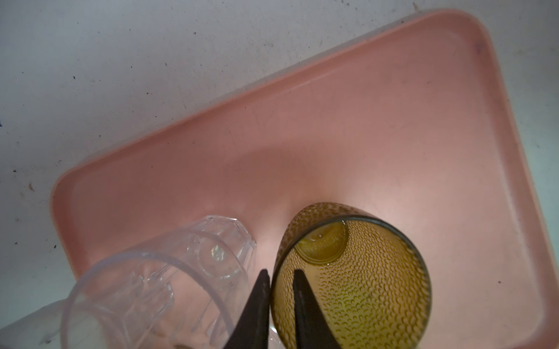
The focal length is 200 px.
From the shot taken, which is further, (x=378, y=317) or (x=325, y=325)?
(x=378, y=317)

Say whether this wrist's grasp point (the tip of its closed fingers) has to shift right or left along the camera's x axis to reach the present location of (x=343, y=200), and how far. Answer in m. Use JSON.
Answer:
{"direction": "right", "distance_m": 0.053}

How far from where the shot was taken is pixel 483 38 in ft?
0.470

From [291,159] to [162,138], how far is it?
115 millimetres

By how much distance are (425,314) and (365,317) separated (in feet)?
0.099

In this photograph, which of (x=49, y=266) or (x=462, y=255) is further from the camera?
(x=49, y=266)

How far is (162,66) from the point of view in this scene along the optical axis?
0.173m

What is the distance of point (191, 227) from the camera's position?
0.177 metres

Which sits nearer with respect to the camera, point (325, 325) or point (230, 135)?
point (325, 325)

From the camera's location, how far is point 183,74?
0.172 metres

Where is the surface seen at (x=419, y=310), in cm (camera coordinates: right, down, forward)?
(6.3, 6.0, 9.0)

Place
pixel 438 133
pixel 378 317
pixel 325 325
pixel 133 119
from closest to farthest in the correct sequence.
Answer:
pixel 325 325
pixel 378 317
pixel 438 133
pixel 133 119

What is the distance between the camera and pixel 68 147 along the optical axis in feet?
0.604

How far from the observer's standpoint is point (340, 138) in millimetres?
162

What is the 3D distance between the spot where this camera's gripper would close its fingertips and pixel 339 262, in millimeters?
78

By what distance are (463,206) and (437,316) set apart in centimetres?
9.0

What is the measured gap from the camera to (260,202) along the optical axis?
0.561 ft

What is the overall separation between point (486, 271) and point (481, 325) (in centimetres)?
4.5

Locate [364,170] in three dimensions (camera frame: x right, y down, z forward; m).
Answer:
(0.069, 0.000, 0.163)

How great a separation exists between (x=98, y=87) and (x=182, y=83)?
0.080 meters

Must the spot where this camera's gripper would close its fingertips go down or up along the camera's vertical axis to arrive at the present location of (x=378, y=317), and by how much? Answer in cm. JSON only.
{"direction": "down", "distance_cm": 2.1}

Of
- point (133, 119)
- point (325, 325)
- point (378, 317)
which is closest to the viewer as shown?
point (325, 325)

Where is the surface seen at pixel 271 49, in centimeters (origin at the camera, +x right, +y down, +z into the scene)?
(-0.8, -9.6, 16.5)

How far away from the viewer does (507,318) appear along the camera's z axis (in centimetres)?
16.3

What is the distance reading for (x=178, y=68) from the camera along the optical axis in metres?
0.172

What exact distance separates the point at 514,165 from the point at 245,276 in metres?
0.234

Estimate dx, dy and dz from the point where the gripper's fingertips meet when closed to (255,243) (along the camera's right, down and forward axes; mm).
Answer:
(-22, 9, 79)
